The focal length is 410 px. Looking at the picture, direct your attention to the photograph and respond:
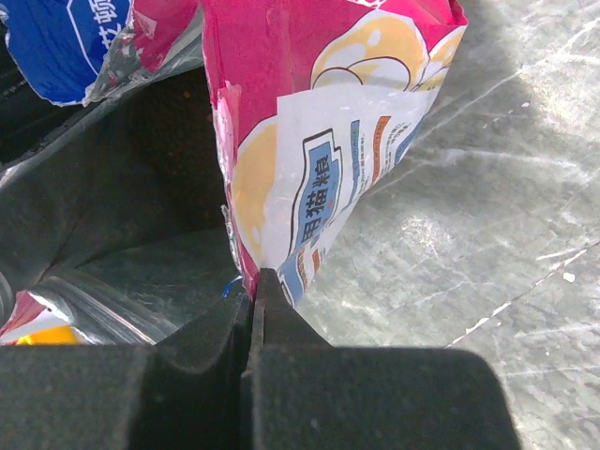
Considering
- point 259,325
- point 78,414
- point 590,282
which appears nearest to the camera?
point 78,414

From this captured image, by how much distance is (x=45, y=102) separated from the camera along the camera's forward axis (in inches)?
6.25

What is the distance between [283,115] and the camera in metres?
0.142

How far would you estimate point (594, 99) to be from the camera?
0.928 ft

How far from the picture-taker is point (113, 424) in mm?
29

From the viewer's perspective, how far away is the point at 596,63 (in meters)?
0.280

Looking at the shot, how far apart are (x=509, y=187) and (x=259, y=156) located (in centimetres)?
24.9

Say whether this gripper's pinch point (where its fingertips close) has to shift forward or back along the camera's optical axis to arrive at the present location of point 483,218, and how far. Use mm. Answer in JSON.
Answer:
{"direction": "forward", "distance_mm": 181}

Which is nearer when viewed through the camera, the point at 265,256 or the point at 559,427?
the point at 265,256

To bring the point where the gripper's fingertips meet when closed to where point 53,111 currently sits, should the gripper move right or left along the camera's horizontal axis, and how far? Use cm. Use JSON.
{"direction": "left", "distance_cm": 8.7}

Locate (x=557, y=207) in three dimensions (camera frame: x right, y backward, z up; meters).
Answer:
(0.184, -0.302, 0.013)

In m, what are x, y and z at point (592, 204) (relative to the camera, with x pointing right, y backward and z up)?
(0.200, -0.290, 0.014)

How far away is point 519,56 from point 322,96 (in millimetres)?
223

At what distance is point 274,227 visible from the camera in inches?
5.81

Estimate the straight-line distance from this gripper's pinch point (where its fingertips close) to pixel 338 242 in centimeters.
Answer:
26.2

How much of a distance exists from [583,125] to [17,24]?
0.329 m

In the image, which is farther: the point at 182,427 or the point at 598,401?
the point at 598,401

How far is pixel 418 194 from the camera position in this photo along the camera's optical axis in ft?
1.169

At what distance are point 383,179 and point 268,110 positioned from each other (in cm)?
25.0

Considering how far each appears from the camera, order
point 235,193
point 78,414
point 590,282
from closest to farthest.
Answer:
point 78,414 → point 235,193 → point 590,282

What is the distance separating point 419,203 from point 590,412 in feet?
0.636

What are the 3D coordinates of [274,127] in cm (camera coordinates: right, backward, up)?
(-0.9, -14.0, 3.4)

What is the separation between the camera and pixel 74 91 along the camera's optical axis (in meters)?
0.151

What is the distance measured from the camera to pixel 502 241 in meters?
0.324

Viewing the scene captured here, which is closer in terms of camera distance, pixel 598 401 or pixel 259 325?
pixel 259 325

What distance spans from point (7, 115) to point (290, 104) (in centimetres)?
11.0

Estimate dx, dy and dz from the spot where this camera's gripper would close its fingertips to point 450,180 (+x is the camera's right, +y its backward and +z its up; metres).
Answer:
(0.138, -0.192, 0.054)
